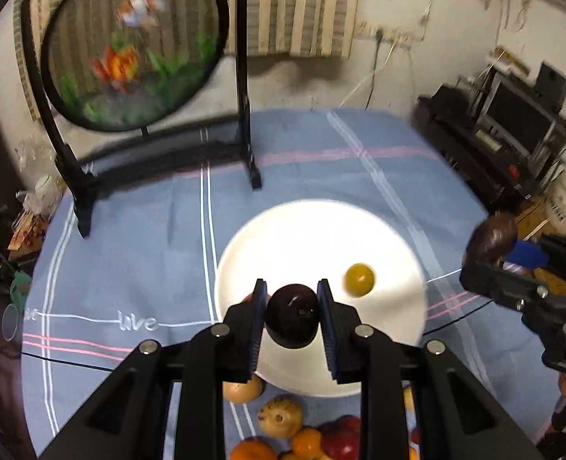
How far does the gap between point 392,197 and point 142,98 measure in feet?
1.445

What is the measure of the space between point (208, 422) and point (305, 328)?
2.82 inches

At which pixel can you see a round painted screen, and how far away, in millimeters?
(135,50), 213 millimeters

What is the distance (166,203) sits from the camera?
37.2 centimetres

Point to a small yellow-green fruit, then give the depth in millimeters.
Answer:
[359,279], 266 millimeters

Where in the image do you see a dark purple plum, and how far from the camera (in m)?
(293,316), 0.108 m

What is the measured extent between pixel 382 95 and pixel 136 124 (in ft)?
3.770

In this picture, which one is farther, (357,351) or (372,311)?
(372,311)

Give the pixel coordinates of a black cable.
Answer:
(458, 320)

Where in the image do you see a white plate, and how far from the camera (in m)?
[318, 234], 0.334 m

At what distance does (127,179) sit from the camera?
36.6cm

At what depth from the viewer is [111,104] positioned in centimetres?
25.7

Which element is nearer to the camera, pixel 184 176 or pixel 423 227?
pixel 423 227

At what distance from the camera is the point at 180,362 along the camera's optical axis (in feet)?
0.218

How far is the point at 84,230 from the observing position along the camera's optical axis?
1.048ft

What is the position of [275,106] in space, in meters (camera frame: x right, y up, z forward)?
(-0.037, 0.571, 1.004)

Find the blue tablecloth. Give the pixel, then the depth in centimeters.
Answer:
[135,250], 31.3 centimeters

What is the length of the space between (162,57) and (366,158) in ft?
1.329

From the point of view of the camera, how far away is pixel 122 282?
0.918 feet

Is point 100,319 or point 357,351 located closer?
point 357,351

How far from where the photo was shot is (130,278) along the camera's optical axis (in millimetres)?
285

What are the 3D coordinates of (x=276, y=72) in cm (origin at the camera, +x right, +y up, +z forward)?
(-3.4, 66.9, 85.9)

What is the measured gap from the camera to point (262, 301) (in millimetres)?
110
